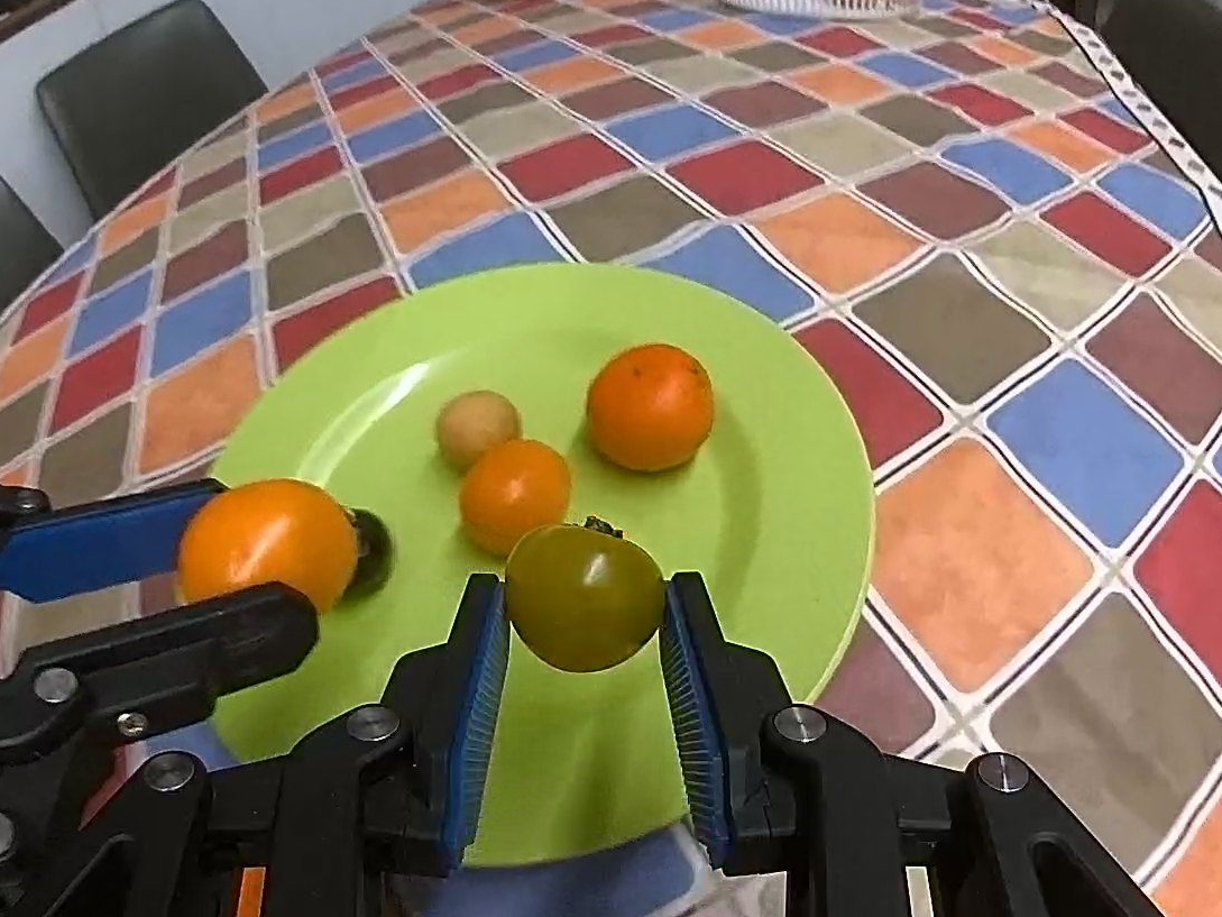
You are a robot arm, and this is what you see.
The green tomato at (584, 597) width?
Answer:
Best guess: 27 millimetres.
